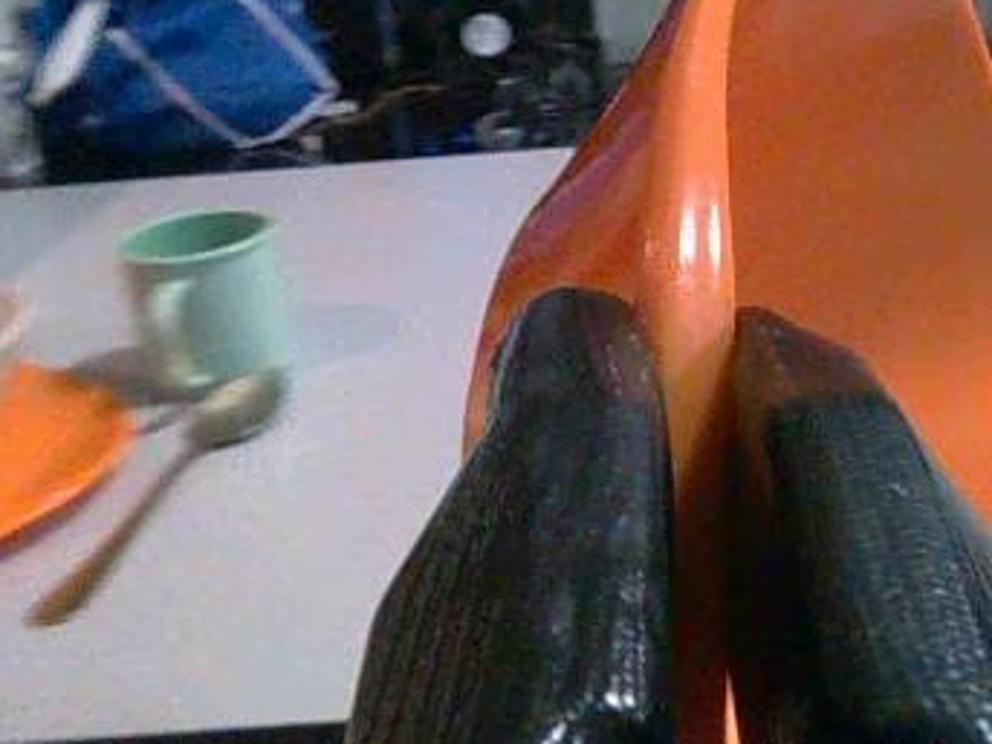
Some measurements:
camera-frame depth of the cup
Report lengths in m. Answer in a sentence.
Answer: It's 0.571 m away.
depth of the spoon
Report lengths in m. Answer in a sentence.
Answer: It's 0.565 m away.
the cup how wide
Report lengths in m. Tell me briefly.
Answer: Around 0.073 m, I'd say.
